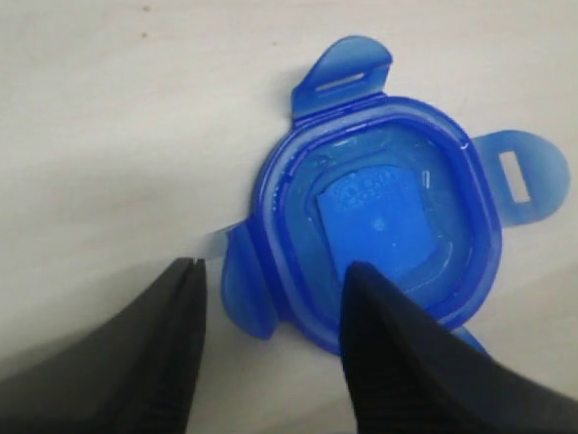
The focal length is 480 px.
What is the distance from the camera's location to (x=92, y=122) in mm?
139

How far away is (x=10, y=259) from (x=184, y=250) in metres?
0.047

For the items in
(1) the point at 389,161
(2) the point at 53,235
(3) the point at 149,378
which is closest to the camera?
(3) the point at 149,378

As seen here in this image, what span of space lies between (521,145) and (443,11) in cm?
5.5

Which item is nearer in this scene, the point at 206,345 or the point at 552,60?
the point at 206,345

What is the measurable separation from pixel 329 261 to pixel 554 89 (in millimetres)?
110

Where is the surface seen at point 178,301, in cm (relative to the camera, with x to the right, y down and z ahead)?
(-2.1, 1.6, 9.3)

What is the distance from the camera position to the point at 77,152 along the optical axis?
0.453 ft

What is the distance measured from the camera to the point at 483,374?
0.233ft

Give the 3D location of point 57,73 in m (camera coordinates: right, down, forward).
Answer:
(-0.067, -0.041, 0.137)

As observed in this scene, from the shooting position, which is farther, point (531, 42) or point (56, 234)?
point (531, 42)

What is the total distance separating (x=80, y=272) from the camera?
139 millimetres

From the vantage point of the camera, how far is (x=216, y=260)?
0.490 feet

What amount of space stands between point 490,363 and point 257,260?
0.084 m

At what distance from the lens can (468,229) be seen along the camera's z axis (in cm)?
17.0

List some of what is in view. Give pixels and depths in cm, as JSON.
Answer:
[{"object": "blue lid", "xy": [380, 222], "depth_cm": 16.2}]

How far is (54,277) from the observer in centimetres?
13.7

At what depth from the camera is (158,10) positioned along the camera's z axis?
14.4 centimetres
